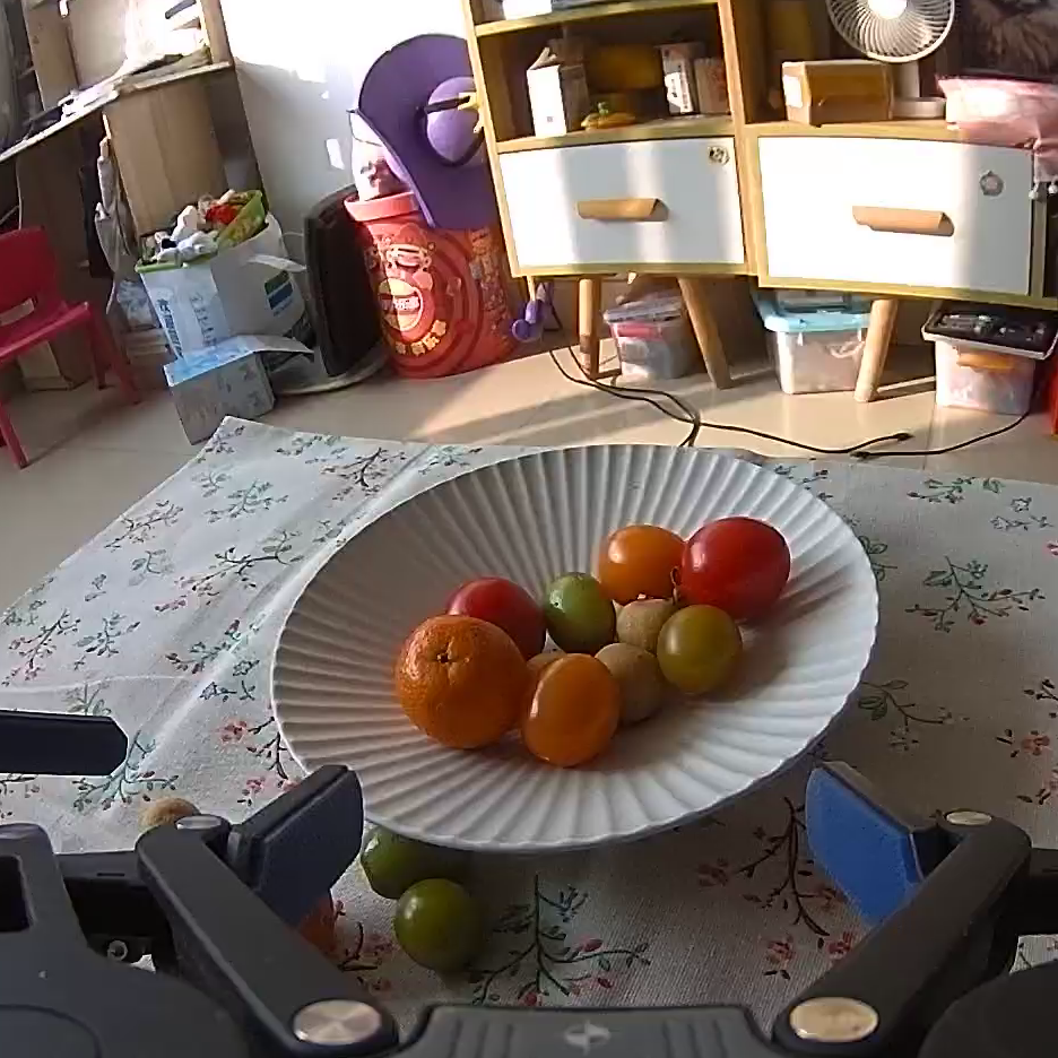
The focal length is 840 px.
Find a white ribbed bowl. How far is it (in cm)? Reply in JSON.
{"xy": [530, 519], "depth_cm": 34.9}
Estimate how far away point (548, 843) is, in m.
0.201
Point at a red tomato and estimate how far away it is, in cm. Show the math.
Position in the image: (737, 564)
Edge pixels: (685, 548), (784, 581)
Size in pixels = sqrt((784 - 685)**2 + (581 - 548)**2) = 104 px
True size ~ 3.4 cm
Depth = focal length * true size / size in pixels = 840 * 3.4 / 104 = 27.5 cm
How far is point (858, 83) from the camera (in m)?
0.872
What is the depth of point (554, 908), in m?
0.228
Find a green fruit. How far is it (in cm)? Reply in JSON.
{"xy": [435, 917], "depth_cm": 21.2}
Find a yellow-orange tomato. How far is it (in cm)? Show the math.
Position in the image: (574, 708)
Edge pixels: (557, 765), (590, 656)
Size in pixels = sqrt((590 - 557)**2 + (765 - 656)**2) = 114 px
True size ~ 3.4 cm
Depth = focal length * true size / size in pixels = 840 * 3.4 / 114 = 25.1 cm
